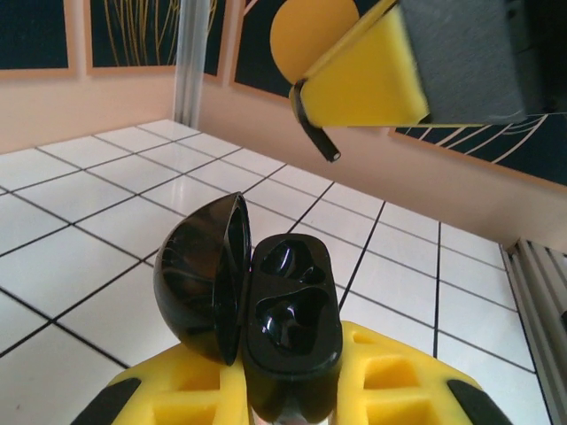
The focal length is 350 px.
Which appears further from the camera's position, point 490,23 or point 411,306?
point 411,306

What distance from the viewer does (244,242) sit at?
0.297 ft

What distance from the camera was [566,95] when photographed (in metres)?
0.115

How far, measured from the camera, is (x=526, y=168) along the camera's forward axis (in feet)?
1.938

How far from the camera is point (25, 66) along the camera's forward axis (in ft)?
1.542

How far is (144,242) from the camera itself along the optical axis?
388 mm

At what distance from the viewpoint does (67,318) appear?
283 mm

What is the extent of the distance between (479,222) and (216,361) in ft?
2.291

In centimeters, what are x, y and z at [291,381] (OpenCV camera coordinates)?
(0.2, 2.9, 6.2)

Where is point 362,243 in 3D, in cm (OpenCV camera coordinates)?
(11.3, 4.1, 49.0)

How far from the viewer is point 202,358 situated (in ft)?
0.230

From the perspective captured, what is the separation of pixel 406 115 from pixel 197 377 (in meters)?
0.091

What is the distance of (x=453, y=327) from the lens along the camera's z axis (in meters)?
0.378

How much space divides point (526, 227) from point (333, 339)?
0.701m

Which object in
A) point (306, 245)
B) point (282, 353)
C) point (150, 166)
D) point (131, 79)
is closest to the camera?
point (282, 353)

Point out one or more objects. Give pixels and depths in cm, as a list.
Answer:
- lid [199, 274]: 6.5 cm
- black case [288, 323]: 7.6 cm

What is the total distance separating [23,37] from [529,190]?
804 millimetres

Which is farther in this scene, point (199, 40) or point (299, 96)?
point (199, 40)
